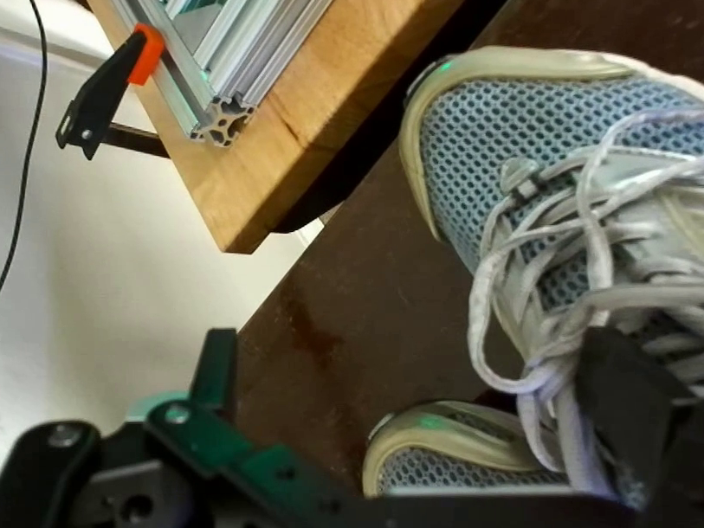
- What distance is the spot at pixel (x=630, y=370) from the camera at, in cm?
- 14.1 cm, roughly.
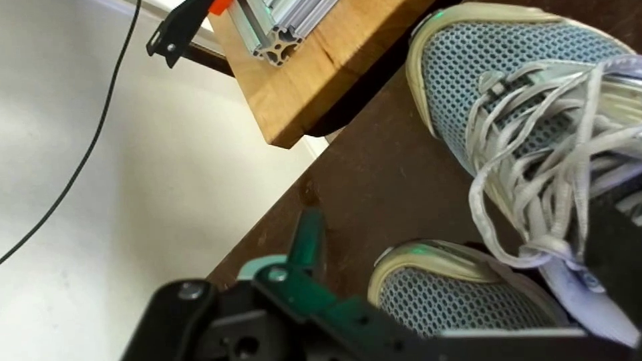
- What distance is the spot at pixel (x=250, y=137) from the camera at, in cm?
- 119.9 cm, roughly.
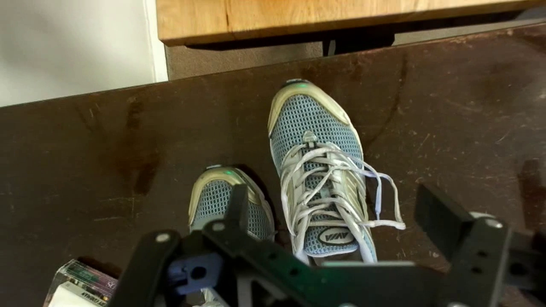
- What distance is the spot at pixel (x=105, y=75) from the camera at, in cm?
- 89.7 cm, roughly.
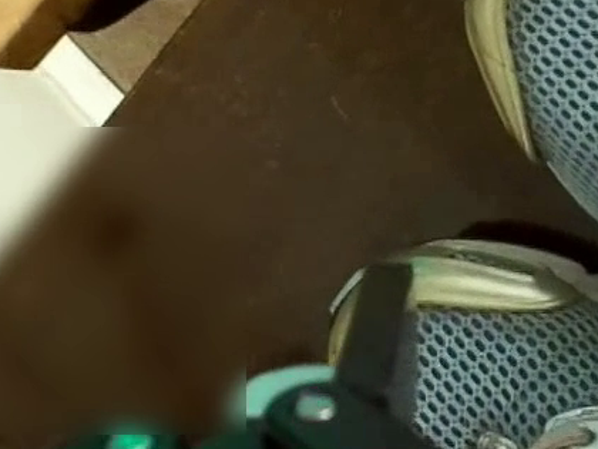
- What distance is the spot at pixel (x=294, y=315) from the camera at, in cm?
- 38.4 cm, roughly.
